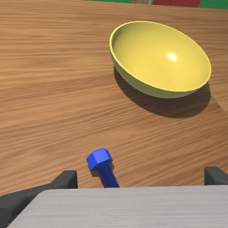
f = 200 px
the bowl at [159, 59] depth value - 38.7 centimetres
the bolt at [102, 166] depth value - 23.1 centimetres
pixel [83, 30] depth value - 40.9 centimetres
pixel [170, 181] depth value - 25.1 centimetres
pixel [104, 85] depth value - 32.9 centimetres
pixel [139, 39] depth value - 38.0 centimetres
